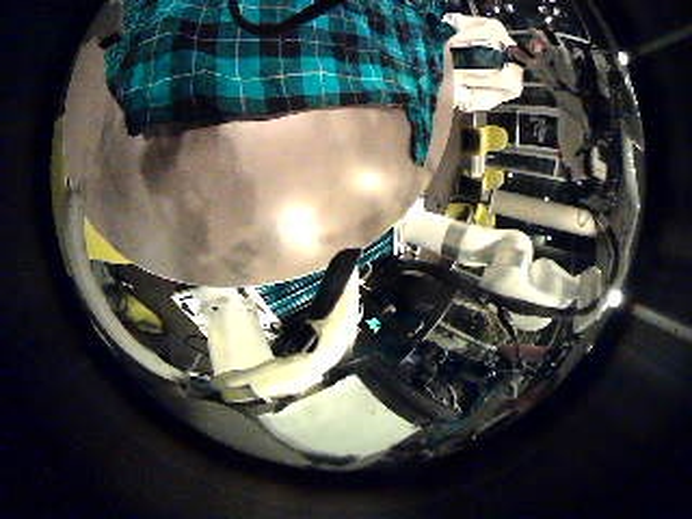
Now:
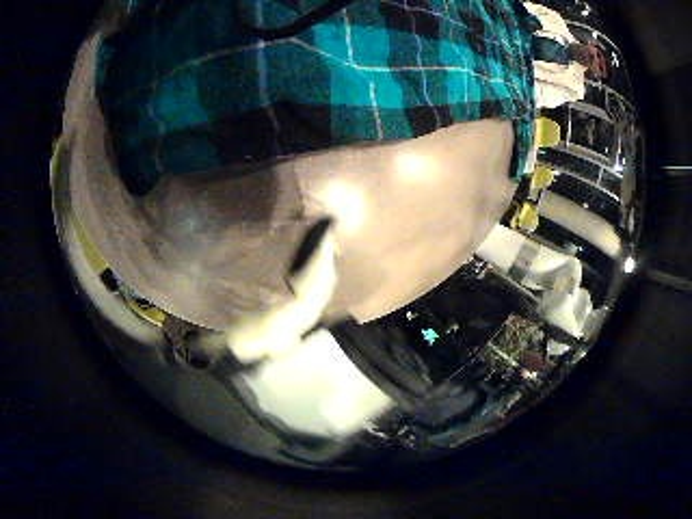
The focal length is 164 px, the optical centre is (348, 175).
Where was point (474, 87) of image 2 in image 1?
[332, 83]
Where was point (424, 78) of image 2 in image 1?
[283, 82]
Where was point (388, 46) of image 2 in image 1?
[259, 67]
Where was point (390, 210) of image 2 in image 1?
[265, 163]
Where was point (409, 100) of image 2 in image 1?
[270, 94]
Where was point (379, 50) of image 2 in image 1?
[253, 70]
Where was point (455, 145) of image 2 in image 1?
[319, 124]
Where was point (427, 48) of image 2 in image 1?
[287, 64]
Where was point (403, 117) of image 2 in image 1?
[263, 103]
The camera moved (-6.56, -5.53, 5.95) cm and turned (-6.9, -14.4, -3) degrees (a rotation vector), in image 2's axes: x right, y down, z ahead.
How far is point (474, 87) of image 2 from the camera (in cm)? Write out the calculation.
Match in image 1: (332, 83)
Lens distortion: too large to triangulate
Estimated depth ≈ 9.4 cm
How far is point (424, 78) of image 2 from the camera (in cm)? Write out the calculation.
Match in image 1: (283, 82)
Lens distortion: too large to triangulate
Estimated depth ≈ 7.9 cm
